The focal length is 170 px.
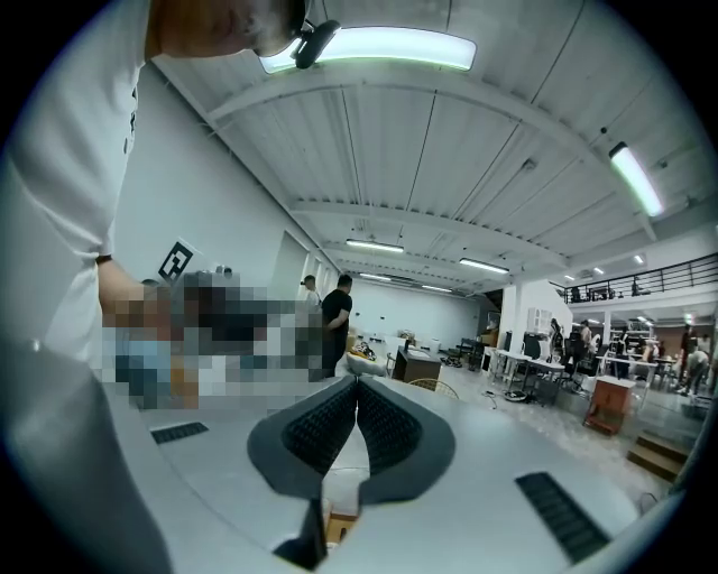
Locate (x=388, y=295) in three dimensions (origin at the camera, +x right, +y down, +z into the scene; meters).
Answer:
(1.060, 0.232, 5.831)

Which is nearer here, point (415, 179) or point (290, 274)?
point (415, 179)

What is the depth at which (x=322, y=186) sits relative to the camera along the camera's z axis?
225.0cm

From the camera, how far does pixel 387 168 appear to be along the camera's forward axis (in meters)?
1.733

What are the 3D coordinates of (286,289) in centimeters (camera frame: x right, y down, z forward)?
(-155.7, 2.1, 349.1)

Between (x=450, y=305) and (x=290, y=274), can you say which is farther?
(x=450, y=305)

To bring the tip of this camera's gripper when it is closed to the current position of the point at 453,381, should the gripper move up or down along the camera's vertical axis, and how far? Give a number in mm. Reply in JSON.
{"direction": "down", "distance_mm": 2019}

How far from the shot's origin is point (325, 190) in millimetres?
2314

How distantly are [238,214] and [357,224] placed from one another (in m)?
2.147

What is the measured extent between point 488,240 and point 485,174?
1685 mm

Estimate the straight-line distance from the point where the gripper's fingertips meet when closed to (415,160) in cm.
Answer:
212.8

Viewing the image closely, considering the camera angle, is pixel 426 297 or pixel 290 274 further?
pixel 426 297

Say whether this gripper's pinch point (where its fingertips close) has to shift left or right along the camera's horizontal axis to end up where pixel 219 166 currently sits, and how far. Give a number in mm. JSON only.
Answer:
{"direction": "left", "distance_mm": 1536}

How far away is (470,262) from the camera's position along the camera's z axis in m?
3.111

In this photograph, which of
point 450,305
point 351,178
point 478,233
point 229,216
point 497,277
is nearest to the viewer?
point 229,216

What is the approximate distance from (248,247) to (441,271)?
5047mm

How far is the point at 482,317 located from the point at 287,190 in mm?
6969

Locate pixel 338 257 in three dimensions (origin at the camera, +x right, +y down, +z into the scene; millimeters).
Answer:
(-638, -998, 5243)

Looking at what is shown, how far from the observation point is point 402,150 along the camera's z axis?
1.440 m

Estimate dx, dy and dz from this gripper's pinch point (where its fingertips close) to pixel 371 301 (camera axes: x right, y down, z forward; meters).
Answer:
(0.478, 0.376, 5.756)

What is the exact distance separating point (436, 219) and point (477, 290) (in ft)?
13.187

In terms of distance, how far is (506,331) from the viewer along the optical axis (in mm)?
4070

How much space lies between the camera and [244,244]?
2028mm

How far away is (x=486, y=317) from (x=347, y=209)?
606.7 centimetres

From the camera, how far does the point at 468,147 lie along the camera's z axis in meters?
1.158

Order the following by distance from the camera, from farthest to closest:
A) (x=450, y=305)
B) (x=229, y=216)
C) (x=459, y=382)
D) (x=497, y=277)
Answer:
1. (x=450, y=305)
2. (x=497, y=277)
3. (x=459, y=382)
4. (x=229, y=216)

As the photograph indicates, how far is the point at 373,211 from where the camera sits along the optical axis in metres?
2.512
